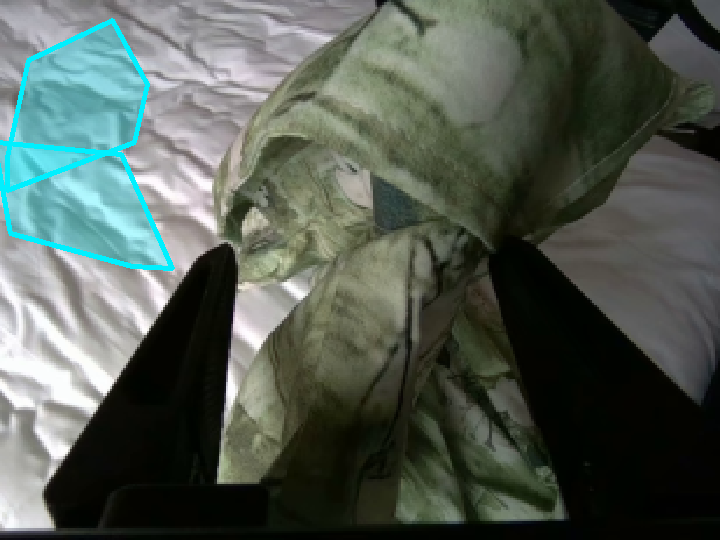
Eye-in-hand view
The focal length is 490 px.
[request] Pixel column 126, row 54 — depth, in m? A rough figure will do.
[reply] 0.63 meters
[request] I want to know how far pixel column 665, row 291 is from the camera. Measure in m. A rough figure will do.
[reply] 0.54 meters
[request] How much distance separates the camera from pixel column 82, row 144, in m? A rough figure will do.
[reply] 0.56 meters
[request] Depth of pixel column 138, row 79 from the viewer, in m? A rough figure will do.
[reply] 0.62 meters
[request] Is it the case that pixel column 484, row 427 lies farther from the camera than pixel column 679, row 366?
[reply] no
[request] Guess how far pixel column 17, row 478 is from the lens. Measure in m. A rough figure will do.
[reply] 0.40 meters
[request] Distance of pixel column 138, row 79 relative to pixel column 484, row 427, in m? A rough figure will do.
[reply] 0.58 meters
